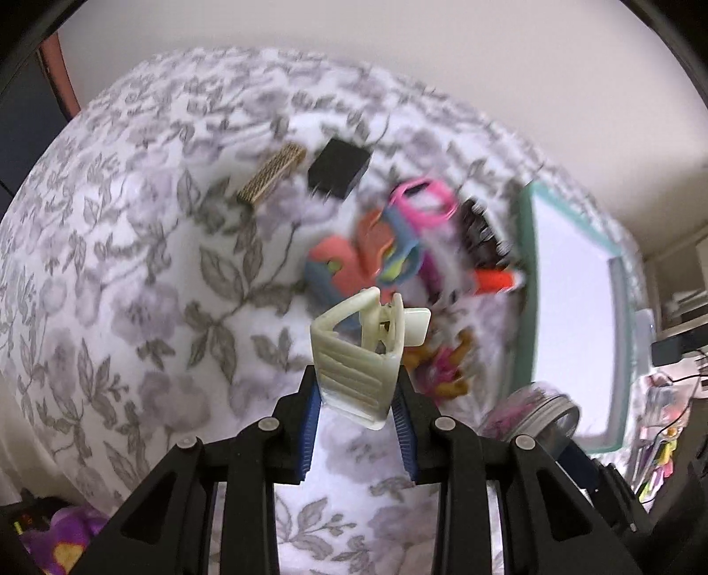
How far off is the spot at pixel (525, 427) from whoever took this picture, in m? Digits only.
0.103
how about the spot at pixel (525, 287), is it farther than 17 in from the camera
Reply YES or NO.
NO.
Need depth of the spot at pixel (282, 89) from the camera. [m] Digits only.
0.269
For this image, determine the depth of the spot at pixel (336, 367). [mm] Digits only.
95
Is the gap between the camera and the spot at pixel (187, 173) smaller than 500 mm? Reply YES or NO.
YES.
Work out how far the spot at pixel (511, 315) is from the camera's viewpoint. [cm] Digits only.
22.4
